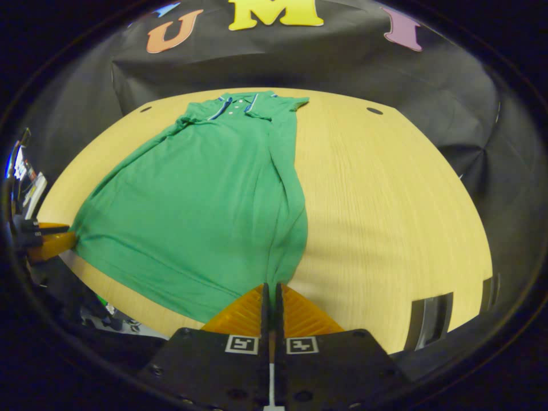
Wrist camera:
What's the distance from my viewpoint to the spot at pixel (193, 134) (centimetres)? Roughly 29.2 centimetres.
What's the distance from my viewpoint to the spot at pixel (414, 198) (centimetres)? Roughly 20.6 centimetres.
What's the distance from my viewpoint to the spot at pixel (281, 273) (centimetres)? Roughly 15.2 centimetres.
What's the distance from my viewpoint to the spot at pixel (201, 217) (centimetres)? Roughly 18.3 centimetres.
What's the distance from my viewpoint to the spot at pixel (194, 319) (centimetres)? Roughly 12.0 centimetres.
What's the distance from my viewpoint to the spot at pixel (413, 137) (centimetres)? Roughly 33.0 centimetres.
